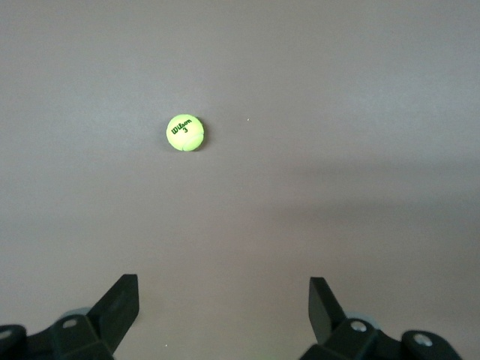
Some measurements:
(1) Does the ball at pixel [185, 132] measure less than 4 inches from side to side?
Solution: yes
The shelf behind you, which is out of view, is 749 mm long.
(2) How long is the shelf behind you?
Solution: 749 mm
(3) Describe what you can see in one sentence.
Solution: A yellow-green Wilson tennis ball sits on a plain grey surface, with two black gripper fingers at the bottom of the view.
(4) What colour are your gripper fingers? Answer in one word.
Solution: Black
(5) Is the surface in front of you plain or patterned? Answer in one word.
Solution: Plain
